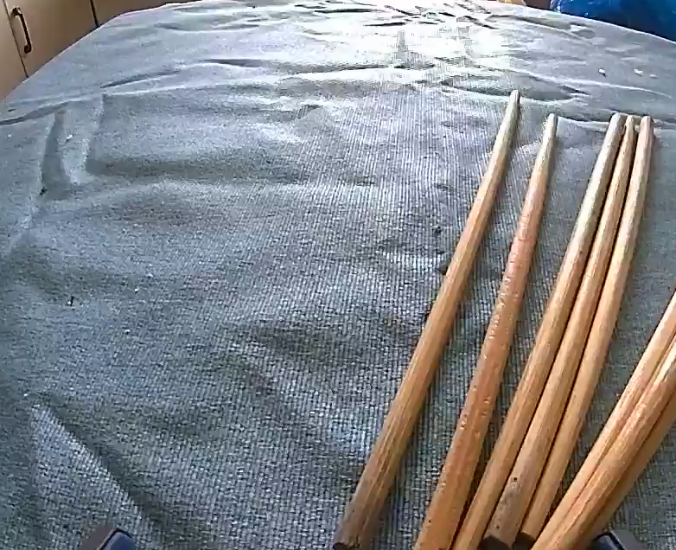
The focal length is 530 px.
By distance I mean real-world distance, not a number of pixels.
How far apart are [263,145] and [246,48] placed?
14.5cm

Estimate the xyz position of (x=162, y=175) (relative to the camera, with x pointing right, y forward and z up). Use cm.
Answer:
(-7.3, 21.5, 4.4)

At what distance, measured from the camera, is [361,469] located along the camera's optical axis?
117 mm

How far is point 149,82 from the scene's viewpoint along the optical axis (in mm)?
300

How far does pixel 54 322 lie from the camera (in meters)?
0.156

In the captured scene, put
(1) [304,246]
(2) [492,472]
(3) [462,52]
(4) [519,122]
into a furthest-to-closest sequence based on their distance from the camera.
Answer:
(3) [462,52] → (4) [519,122] → (1) [304,246] → (2) [492,472]

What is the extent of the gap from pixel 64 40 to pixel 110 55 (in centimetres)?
113.6

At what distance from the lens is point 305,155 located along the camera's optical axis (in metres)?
0.220

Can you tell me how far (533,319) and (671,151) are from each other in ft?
0.529

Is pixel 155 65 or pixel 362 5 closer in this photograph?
pixel 155 65

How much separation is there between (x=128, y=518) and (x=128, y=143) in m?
0.187

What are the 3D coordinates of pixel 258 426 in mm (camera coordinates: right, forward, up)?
(-20, 126, -37)

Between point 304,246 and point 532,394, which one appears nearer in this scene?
point 532,394

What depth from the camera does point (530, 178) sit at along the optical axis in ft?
0.654

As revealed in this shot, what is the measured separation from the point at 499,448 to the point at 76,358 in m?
0.122

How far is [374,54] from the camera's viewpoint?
1.016 feet

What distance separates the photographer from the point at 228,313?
155 mm

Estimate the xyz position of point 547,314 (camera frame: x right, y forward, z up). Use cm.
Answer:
(6.1, 14.8, -1.0)

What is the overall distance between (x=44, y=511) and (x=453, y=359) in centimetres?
11.6

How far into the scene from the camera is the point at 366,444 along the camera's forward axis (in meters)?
0.122

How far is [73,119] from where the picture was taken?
0.272 metres

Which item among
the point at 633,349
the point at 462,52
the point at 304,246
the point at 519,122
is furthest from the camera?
the point at 462,52

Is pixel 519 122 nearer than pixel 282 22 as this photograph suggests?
Yes
